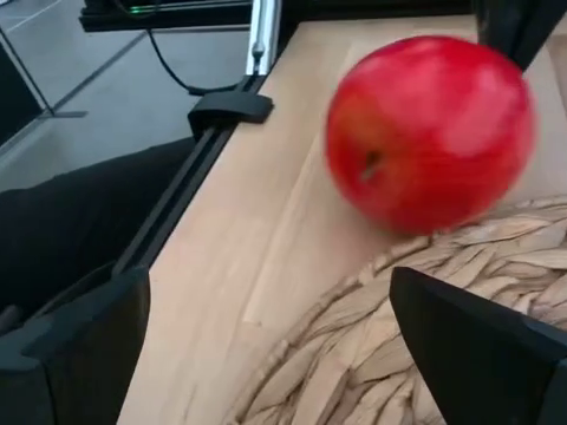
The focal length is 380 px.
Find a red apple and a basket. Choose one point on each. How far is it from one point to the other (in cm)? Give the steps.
Red apple: at (430, 116), depth: about 13.5 cm
Basket: at (533, 259), depth: about 14.8 cm
Gap in the image plane: about 7.1 cm
Depth gap = 14.8 - 13.5 = 1.3 cm
Straight-line distance = sqrt(gap in the image plane^2 + depth gap^2) = sqrt(7.1^2 + 1.3^2) = 7.2 cm
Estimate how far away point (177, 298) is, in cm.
17.9
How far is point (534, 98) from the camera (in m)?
0.232
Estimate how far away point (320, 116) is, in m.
0.261
